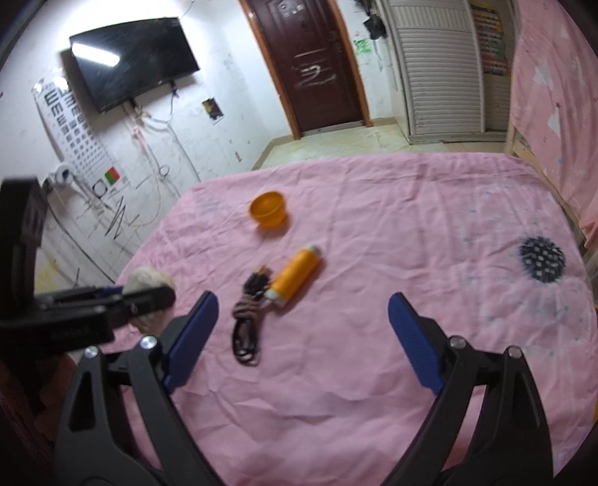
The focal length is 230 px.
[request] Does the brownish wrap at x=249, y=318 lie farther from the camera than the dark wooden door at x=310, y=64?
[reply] no
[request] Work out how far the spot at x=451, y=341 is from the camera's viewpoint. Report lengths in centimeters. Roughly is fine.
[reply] 6 cm
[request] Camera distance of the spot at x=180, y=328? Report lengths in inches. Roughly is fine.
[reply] 3 in
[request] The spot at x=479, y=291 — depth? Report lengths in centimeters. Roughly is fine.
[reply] 12 cm
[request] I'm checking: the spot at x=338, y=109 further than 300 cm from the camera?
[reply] no
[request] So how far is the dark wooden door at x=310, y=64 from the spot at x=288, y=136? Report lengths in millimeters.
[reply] 909 mm
